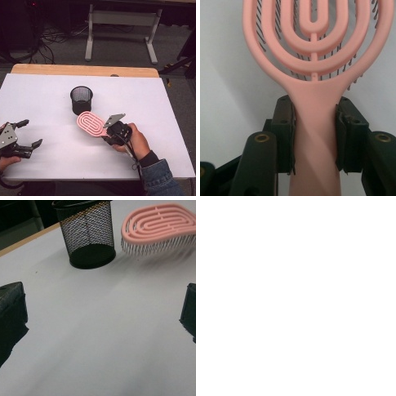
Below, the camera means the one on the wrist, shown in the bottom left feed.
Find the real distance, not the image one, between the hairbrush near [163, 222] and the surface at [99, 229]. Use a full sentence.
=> Between the hairbrush near [163, 222] and the surface at [99, 229], the distance is 3.7 inches.
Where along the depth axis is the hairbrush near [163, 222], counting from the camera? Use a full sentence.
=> Relative to the camera, the hairbrush near [163, 222] sits at a depth of 10.3 inches.
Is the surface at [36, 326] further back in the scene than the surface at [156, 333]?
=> Yes.
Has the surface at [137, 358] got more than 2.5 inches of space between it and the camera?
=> Yes.
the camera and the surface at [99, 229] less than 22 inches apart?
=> Yes.
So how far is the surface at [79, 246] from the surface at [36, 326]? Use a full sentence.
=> The vector from the surface at [79, 246] to the surface at [36, 326] has a length of 5.3 inches.
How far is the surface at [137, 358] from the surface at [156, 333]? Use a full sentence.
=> A straight line from the surface at [137, 358] to the surface at [156, 333] would be 1.3 inches long.
